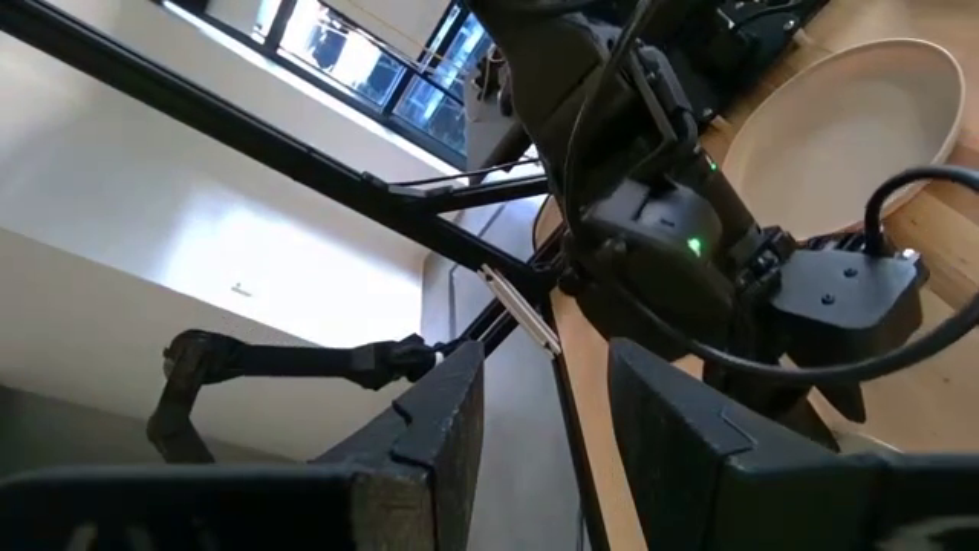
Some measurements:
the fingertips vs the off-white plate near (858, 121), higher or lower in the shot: lower
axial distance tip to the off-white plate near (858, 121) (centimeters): 33.8
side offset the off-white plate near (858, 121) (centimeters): 29.3 right
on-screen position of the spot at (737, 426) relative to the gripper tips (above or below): below
